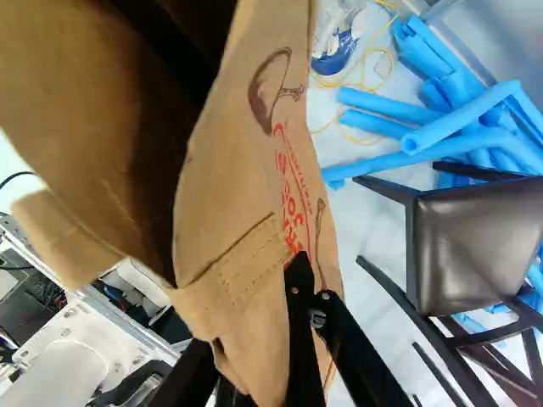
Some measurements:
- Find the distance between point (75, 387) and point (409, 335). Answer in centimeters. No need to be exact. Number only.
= 155
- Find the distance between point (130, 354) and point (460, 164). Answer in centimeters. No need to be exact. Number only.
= 117
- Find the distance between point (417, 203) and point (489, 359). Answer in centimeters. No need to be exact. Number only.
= 47
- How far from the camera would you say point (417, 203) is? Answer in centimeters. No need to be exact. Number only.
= 51
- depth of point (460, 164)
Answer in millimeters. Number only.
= 779
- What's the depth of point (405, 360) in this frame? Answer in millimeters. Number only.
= 1313
